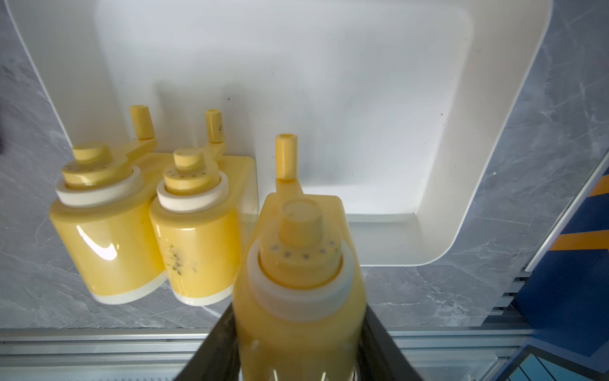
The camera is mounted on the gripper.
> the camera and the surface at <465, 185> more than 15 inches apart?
no
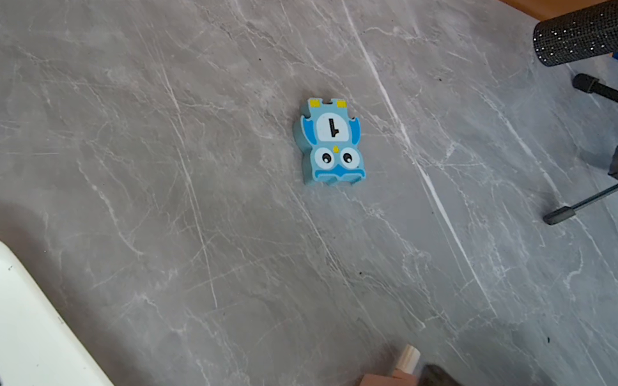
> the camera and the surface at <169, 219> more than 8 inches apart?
yes
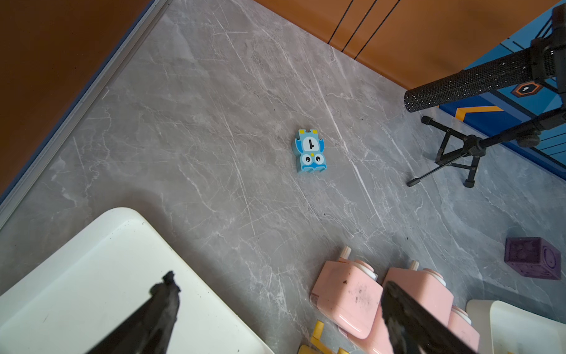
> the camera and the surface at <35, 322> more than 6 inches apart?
yes
